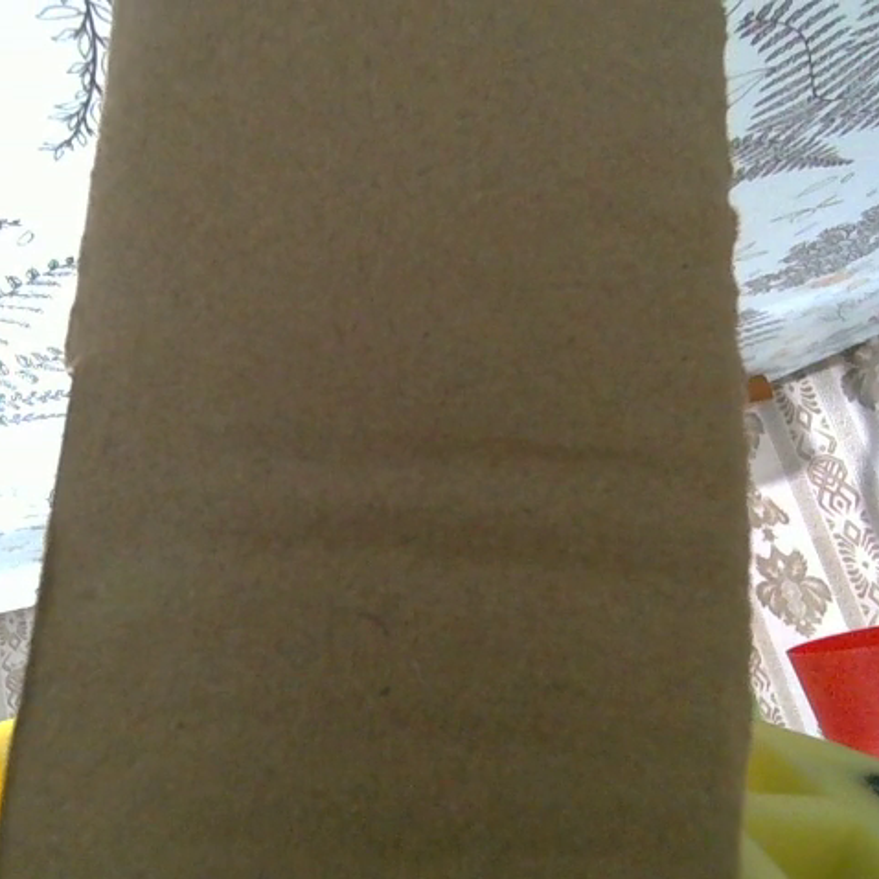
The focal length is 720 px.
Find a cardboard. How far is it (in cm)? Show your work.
Position in the image: (396, 615)
Endpoints: (65, 441), (742, 441)
Apparent size = 742 - 65 = 677 px
Physical size ~ 5.7 cm
Depth = focal length * physical size / apparent size = 720 * 5.7 / 677 = 6.1 cm
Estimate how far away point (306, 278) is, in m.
0.061
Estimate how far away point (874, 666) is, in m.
0.359
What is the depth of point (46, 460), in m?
0.270
